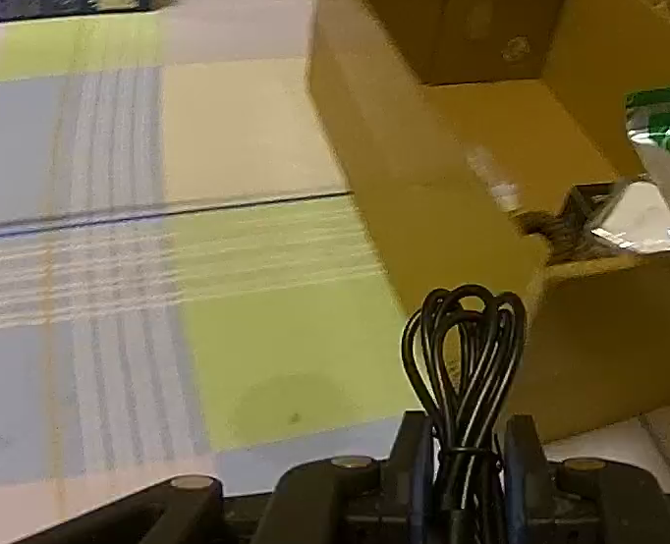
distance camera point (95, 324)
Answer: 38.7 centimetres
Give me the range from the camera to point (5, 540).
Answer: 29.3 centimetres
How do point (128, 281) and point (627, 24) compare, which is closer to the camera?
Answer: Point (128, 281)
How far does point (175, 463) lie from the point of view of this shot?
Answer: 33.4 centimetres
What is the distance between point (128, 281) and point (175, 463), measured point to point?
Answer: 12.3 centimetres
